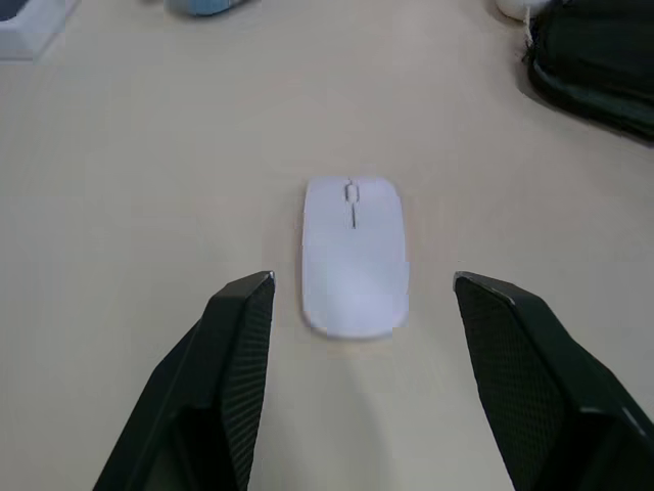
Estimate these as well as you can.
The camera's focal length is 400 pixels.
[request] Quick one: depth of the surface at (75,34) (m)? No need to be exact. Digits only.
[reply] 0.39
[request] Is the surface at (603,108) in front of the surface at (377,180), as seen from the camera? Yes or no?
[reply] No
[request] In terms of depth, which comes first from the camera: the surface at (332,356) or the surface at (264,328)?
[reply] surface at (264,328)
